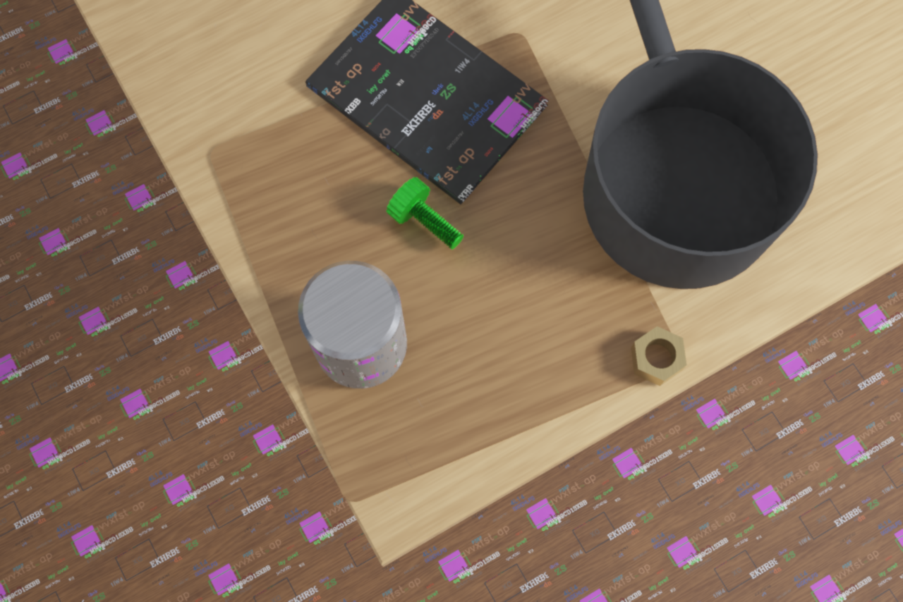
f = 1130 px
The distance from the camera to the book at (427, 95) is 96.1 centimetres.
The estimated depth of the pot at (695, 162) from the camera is 94.9 centimetres.
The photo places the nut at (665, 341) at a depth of 89.5 centimetres.
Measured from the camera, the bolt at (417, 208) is 91.6 centimetres away.
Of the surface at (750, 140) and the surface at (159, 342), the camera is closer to the surface at (750, 140).
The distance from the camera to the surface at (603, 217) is 88.1 centimetres.
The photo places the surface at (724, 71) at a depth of 89.7 centimetres.
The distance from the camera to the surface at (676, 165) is 94.8 centimetres.
